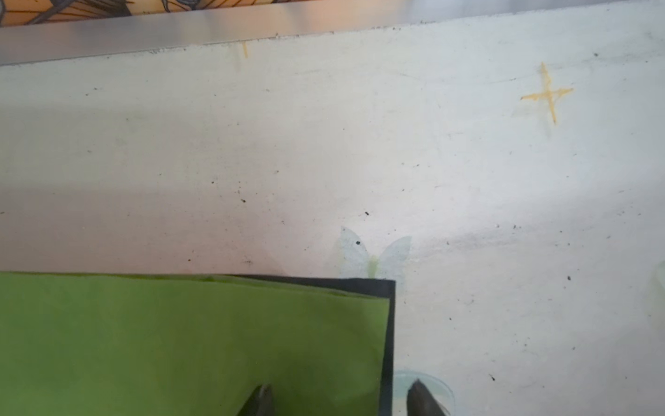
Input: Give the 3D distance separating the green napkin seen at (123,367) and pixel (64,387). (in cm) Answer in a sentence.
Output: The 3D distance between the green napkin seen at (123,367) and pixel (64,387) comes to 1.9 centimeters.
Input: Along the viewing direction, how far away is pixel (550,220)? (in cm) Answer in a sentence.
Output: Pixel (550,220) is at a depth of 18.4 centimeters.
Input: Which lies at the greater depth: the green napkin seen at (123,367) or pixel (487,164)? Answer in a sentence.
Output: Ranking the green napkin seen at (123,367) and pixel (487,164) by depth, the farther comes out as pixel (487,164).
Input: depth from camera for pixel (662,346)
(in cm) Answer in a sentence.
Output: Pixel (662,346) lies at roughly 18.0 centimeters from the camera.
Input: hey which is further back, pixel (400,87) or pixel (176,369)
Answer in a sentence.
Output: Out of pixel (400,87) and pixel (176,369), the one further from the camera is pixel (400,87).
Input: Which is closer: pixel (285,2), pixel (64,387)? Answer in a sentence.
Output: Of pixel (285,2) and pixel (64,387), the shallower in depth is pixel (64,387).
